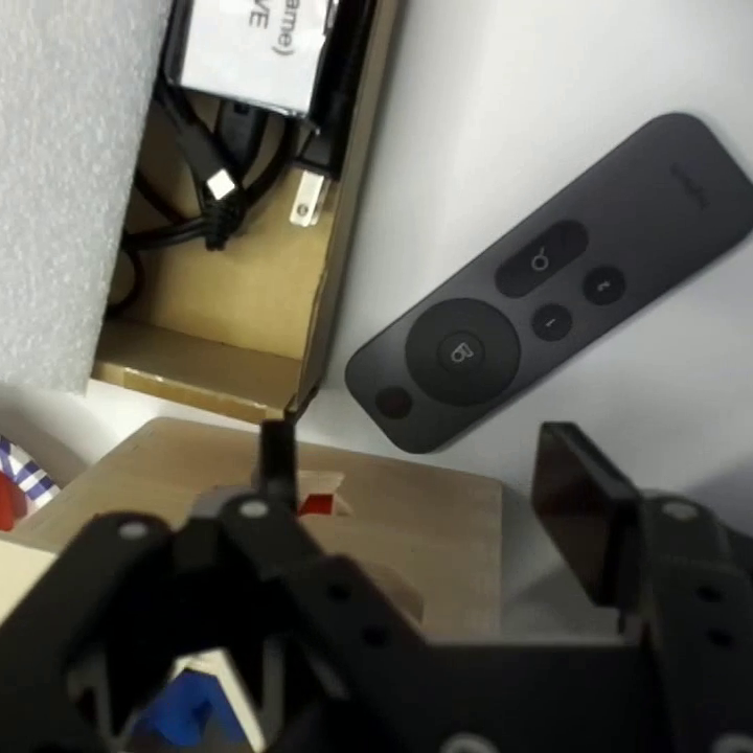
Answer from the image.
How long is the remote at (550, 282) in actual size, in cm? Leave out the unit.
Answer: 14.3
Based on this photo, what's the distance between the wooden shape box at (435, 502) and the remote at (550, 282), in cm? Leave out the unit.
Answer: 8.4
How far from the camera would you say the wooden shape box at (435, 502) is, in cm? Leave out the unit.
Answer: 26.3
How wide is the remote at (550, 282) where the fingers would close on it, in cm? Leave out the unit.
Answer: 4.7
